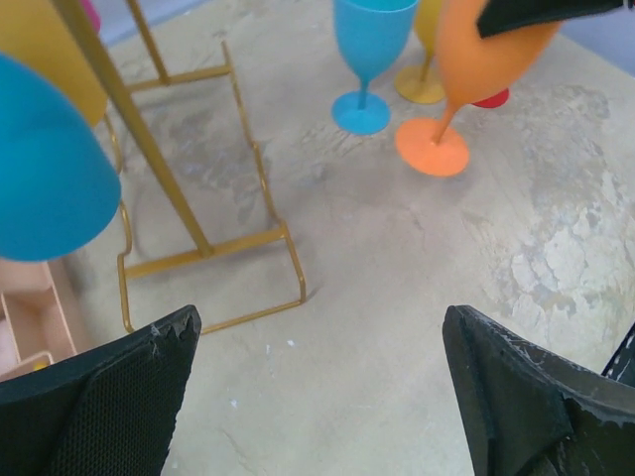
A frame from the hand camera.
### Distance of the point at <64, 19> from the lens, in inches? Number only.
7.4

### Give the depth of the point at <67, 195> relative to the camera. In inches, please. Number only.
9.1

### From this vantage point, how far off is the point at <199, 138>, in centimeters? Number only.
52.0

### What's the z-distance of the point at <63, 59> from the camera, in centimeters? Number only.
26.5

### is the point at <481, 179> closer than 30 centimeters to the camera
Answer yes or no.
no

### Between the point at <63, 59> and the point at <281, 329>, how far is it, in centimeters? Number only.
26.6

